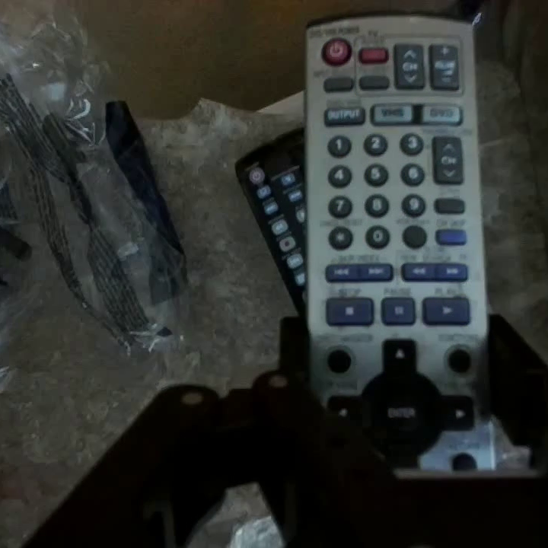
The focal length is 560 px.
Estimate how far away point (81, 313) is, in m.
0.329
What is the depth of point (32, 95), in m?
0.282
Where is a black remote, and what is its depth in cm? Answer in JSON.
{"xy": [270, 166], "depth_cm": 28.8}
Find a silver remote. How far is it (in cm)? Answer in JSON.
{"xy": [396, 272], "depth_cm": 15.8}
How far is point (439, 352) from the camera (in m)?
0.155
